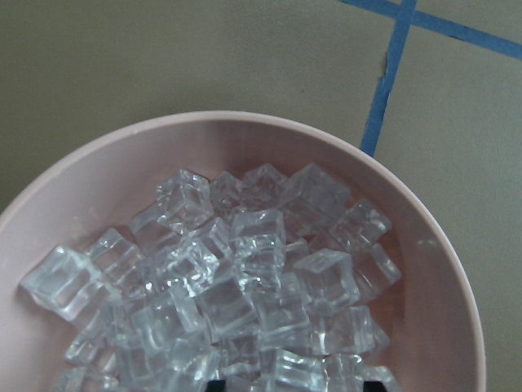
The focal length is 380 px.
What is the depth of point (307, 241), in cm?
18.3
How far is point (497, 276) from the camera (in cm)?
24.4
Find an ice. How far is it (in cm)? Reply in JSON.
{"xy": [323, 273], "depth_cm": 18.0}
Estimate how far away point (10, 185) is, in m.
0.229
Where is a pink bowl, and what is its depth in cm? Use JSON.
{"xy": [91, 192], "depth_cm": 16.1}
